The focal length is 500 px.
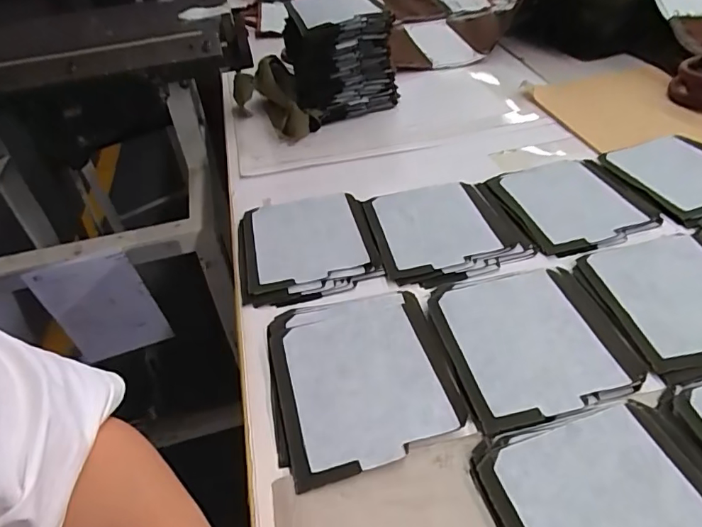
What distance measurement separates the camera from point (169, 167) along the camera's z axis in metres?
1.551

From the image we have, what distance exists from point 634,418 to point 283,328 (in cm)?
27.2

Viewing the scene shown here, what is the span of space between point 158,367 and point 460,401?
96.6 centimetres

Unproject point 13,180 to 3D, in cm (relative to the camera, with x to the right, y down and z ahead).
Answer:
(-68.0, -16.8, 99.6)

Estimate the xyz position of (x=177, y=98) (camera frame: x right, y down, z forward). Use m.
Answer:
(-0.270, -0.256, 0.763)

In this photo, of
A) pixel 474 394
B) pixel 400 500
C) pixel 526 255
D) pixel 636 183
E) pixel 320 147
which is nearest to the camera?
pixel 400 500

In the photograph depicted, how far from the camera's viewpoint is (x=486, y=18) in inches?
42.49

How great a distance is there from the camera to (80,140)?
1.181m

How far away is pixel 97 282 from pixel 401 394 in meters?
0.569

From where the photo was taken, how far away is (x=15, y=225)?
1007 mm

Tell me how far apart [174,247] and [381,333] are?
442 mm

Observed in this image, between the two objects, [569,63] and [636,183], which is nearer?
[636,183]

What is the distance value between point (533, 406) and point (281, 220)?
12.08 inches

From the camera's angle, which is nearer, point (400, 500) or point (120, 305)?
point (400, 500)

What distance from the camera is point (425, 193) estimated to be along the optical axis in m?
0.562

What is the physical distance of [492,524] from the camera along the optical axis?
0.317 m

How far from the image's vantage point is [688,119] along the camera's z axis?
2.203 ft

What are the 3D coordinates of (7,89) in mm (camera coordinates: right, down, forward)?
(-451, -229, 642)

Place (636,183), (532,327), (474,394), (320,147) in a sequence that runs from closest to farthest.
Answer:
1. (474,394)
2. (532,327)
3. (636,183)
4. (320,147)

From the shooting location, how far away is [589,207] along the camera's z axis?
525mm

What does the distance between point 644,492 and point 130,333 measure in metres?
0.750

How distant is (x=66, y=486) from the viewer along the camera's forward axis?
0.960 ft
